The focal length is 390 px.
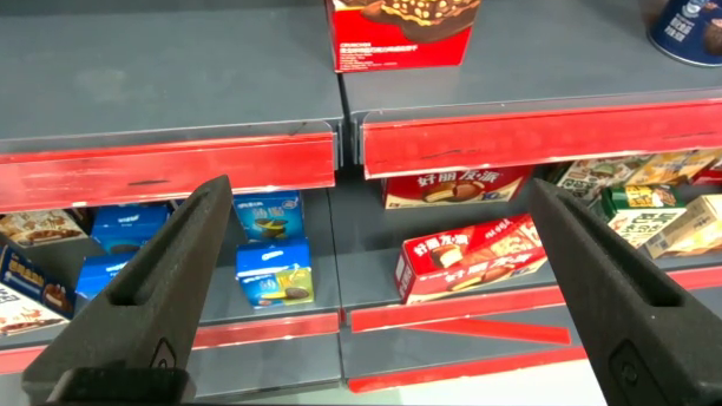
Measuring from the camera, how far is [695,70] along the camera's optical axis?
0.307m

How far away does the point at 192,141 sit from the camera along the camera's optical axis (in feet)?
0.851

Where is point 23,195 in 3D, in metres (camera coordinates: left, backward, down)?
(0.225, -0.251, -0.005)

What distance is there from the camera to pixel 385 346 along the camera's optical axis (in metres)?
1.014

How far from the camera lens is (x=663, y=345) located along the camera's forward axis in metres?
0.070

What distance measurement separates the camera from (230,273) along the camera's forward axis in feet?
2.145

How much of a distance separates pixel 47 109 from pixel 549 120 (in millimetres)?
355

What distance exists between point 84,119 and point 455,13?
0.263 m

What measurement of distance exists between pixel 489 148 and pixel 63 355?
0.908 ft

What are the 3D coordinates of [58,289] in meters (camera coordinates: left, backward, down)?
(0.452, -0.564, 0.130)

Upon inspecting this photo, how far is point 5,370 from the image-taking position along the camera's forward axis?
1.875 feet

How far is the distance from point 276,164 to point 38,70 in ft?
0.643

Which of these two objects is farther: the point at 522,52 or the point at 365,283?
the point at 365,283

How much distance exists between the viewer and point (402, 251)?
58.9cm

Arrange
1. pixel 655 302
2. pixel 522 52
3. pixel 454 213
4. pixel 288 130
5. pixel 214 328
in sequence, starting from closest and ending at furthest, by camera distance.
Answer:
pixel 655 302, pixel 288 130, pixel 522 52, pixel 214 328, pixel 454 213

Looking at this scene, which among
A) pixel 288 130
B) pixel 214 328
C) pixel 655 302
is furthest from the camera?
pixel 214 328

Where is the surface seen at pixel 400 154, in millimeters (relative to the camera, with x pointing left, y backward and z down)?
(-29, -282, -36)

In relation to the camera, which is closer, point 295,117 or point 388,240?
point 295,117

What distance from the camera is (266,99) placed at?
0.897ft

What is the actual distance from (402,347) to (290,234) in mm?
535

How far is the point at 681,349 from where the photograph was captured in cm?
6.9

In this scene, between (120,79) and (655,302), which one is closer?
(655,302)

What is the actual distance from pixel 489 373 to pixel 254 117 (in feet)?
3.528
